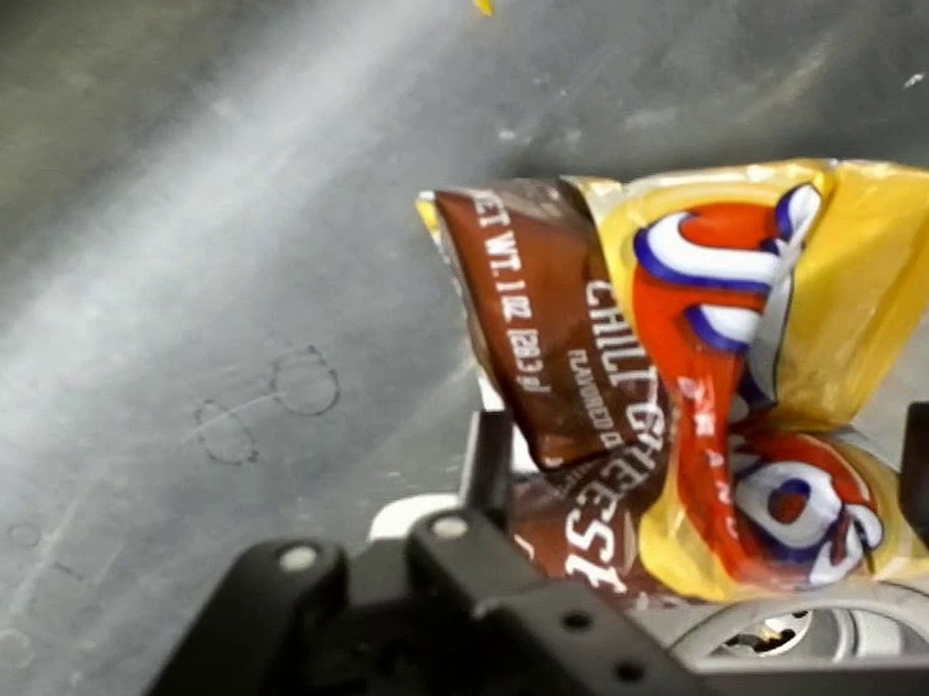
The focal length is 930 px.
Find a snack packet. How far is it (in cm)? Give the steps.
Pixel: (698, 301)
Edges: (705, 170), (737, 598)
Span in the image = sqrt((737 - 705)**2 + (598 - 170)**2) = 429 px
True span ~ 7.7 cm
Distance = focal length * true span / span in the image = 930 * 7.7 / 429 = 16.7 cm
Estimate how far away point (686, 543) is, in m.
0.159
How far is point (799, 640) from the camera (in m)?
0.286
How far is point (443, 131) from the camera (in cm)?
19.2
